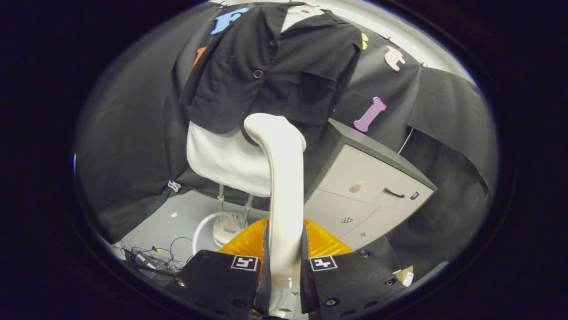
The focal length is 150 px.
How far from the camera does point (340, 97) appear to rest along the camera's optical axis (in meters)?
0.360

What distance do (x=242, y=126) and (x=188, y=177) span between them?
1145mm

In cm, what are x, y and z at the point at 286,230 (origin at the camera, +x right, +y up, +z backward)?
(-0.1, -6.1, -11.1)

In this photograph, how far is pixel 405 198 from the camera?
0.372 metres

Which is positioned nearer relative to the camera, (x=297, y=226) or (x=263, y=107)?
(x=297, y=226)

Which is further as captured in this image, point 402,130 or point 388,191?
point 402,130

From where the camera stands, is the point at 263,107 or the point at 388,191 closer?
the point at 263,107

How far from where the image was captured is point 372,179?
332 millimetres

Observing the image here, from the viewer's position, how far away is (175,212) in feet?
2.795

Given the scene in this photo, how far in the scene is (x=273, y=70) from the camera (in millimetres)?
268

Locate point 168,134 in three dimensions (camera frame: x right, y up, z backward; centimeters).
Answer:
(-90.0, 26.8, -79.4)

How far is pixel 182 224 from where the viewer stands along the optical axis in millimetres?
787

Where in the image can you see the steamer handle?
[284,186]

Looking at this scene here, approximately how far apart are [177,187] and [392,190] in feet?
5.122

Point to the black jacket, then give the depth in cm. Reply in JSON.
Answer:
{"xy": [275, 71], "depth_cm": 26.9}

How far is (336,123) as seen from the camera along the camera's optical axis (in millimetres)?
431

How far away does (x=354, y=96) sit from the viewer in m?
0.705

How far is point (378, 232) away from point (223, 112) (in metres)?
0.777

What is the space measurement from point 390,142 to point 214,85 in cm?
108.7
